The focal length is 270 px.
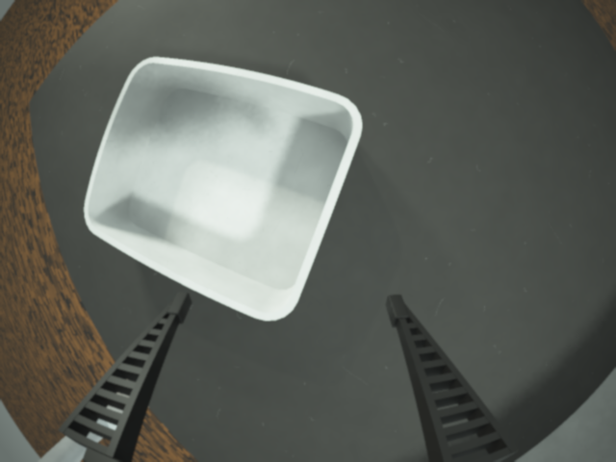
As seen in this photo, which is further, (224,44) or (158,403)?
(158,403)

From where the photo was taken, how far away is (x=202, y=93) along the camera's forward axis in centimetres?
27.7

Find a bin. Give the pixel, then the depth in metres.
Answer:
[222, 179], 0.280 metres

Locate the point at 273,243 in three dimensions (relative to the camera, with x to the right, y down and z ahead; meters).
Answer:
(-0.035, 0.012, 0.279)

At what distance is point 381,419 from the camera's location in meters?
0.285

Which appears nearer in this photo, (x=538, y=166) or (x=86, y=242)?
(x=538, y=166)

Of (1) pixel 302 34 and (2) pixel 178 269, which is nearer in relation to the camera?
(2) pixel 178 269

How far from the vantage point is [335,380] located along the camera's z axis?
11.28 inches

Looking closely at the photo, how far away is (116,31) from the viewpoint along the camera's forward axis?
0.285m

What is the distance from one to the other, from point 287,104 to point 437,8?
260 mm

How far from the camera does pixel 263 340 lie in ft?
0.952

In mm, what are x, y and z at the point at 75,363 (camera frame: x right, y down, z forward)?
(-1354, 771, 1048)

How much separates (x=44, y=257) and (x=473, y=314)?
1.834m

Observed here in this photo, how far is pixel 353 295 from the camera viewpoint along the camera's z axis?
0.279 m

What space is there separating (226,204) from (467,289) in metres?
0.283

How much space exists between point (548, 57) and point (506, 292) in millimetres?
358

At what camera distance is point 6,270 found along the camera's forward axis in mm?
1085

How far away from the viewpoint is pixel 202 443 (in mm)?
310
